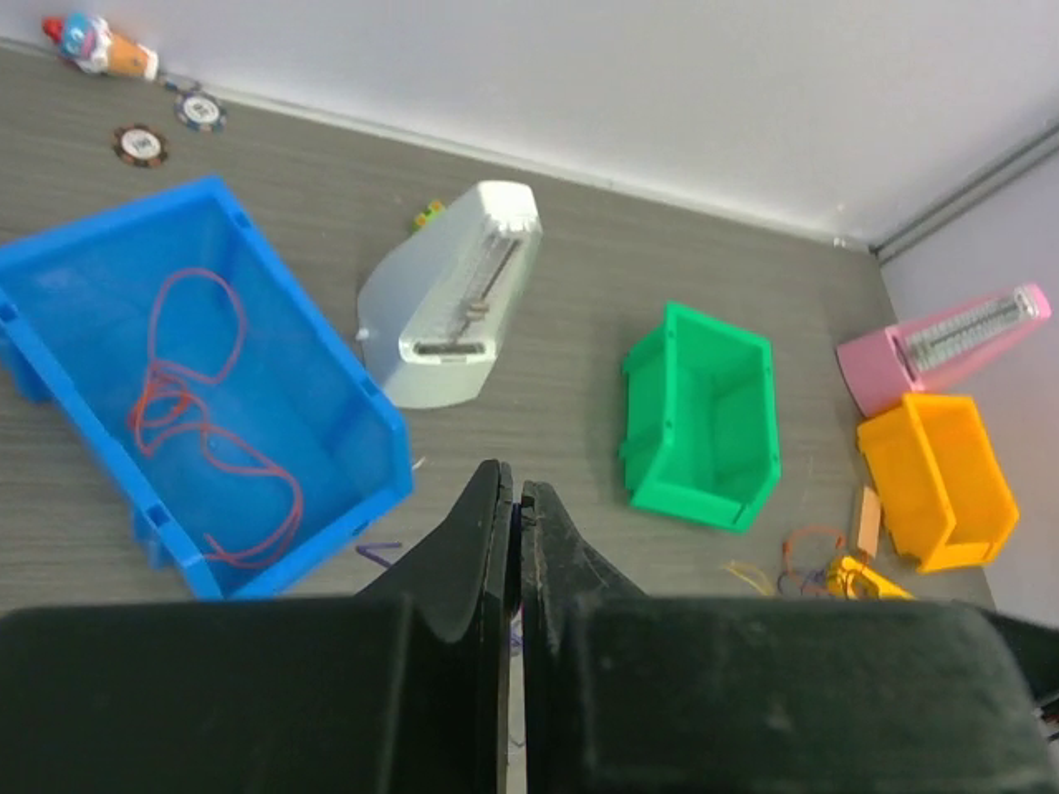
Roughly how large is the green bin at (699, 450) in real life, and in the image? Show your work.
Physical size ≈ 18.7 cm
Opposite edges: (697, 522), (705, 315)
Apparent size = √((705 − 697)² + (522 − 315)²) = 207 px
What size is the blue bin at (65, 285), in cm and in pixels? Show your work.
Physical size ≈ 24.4 cm
Opposite edges: (74, 224), (327, 558)
Apparent size = √((327 − 74)² + (558 − 224)²) = 419 px
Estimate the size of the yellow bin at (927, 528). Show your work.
Physical size ≈ 19.5 cm
Opposite edges: (903, 397), (970, 565)
Apparent size = √((970 − 903)² + (565 − 397)²) = 181 px
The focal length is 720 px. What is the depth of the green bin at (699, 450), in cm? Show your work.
Depth = focal length × physical size ÷ apparent size = 720 × 18.7 ÷ 207 = 65.0 cm
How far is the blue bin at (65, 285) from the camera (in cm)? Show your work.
Depth = focal length × physical size ÷ apparent size = 720 × 24.4 ÷ 419 = 41.9 cm
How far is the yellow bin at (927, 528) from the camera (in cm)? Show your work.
Depth = focal length × physical size ÷ apparent size = 720 × 19.5 ÷ 181 = 77.6 cm
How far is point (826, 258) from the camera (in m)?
0.930
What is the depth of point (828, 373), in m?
0.836
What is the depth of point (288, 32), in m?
0.593
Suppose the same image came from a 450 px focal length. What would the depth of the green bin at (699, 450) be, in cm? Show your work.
Depth = focal length × physical size ÷ apparent size = 450 × 18.7 ÷ 207 = 40.7 cm
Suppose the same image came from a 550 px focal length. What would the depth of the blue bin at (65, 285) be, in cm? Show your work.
Depth = focal length × physical size ÷ apparent size = 550 × 24.4 ÷ 419 = 32.0 cm
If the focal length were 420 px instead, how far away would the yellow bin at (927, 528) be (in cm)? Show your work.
Depth = focal length × physical size ÷ apparent size = 420 × 19.5 ÷ 181 = 45.2 cm
